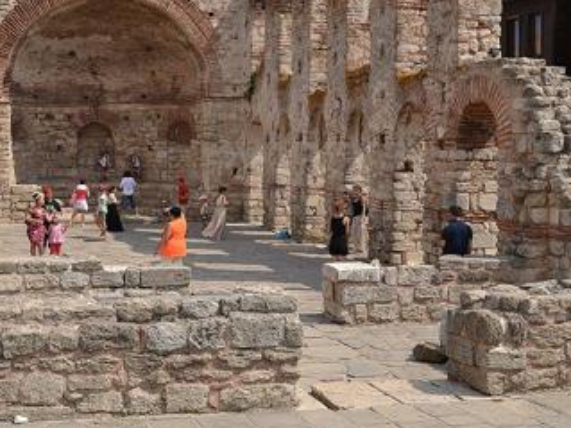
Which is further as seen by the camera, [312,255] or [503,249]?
[312,255]

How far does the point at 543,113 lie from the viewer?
14.8 metres

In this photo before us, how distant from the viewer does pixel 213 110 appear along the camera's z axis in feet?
105

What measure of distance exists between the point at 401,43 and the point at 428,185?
11.5 feet

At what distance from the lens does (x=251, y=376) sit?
8.64 m

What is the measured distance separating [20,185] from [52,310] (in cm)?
2350

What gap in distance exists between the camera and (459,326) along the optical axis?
9.88 meters

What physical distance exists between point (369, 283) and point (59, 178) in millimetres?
22269

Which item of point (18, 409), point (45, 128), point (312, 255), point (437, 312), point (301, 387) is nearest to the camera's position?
point (18, 409)

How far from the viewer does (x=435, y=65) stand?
18904 mm

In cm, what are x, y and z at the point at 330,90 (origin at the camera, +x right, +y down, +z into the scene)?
(101, -280, 2483)

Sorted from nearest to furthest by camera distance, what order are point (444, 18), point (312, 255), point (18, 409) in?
point (18, 409) < point (444, 18) < point (312, 255)

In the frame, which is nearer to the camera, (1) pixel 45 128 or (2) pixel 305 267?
(2) pixel 305 267

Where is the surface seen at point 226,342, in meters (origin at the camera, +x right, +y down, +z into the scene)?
(-0.46, 1.00, 8.55)

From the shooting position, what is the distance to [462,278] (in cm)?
1367

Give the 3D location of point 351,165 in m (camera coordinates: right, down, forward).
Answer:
(1.42, -1.04, 23.63)

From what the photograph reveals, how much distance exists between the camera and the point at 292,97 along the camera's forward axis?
2772cm

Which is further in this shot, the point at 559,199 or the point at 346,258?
the point at 346,258

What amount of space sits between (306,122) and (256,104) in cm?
513

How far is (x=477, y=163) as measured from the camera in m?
17.9

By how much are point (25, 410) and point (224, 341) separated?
1.59m

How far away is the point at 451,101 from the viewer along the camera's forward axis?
1780cm

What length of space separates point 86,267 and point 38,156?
22088 millimetres
